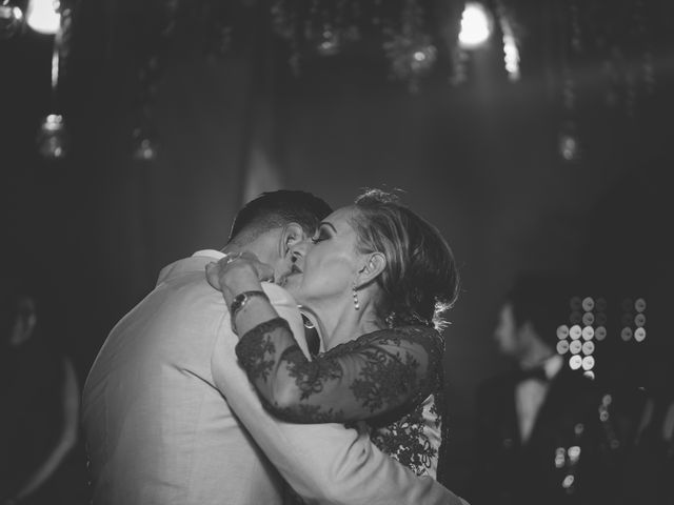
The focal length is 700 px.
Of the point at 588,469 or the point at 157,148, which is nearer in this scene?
the point at 588,469

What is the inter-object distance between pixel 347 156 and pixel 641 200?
431 centimetres

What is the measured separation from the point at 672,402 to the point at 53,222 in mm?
3719

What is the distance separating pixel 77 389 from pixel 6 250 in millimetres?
926

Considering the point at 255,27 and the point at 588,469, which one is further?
the point at 255,27

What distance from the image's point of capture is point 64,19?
2.74 meters

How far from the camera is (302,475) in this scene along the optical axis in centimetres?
138

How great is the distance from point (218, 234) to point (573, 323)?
36.9 ft

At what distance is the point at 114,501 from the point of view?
59.2 inches

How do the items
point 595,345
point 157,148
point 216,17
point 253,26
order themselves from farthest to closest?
point 595,345, point 253,26, point 157,148, point 216,17

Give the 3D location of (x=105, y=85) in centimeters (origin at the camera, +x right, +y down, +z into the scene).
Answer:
(-155, -112, 465)

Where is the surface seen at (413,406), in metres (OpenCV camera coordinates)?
(0.20, 0.39, 1.78)

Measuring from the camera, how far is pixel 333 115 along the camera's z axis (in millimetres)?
7129

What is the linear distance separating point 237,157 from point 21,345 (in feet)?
8.94

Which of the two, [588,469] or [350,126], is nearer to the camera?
[588,469]

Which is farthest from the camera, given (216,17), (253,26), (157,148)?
(253,26)

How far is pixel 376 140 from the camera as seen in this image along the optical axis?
7.42m

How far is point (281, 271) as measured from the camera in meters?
2.00

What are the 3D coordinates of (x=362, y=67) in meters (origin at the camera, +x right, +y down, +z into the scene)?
(0.26, -1.88, 7.08)

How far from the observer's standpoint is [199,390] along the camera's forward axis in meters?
1.45

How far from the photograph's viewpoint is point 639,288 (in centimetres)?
1062

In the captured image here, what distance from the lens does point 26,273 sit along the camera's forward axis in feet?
13.9

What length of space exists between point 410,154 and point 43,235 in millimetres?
4478
